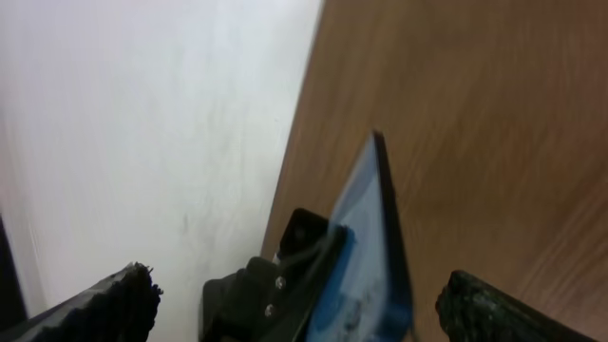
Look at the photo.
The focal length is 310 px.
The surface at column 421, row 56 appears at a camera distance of 13.5 in.
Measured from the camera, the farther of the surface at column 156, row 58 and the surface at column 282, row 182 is the surface at column 282, row 182.
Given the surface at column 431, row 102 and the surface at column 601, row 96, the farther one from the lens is the surface at column 431, row 102.
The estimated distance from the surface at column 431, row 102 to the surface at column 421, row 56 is 2.1 in.
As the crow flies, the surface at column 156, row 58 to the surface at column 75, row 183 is 7.4 in.
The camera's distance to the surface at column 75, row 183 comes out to 15.0 in.
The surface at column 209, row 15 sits 14.6 in from the camera.
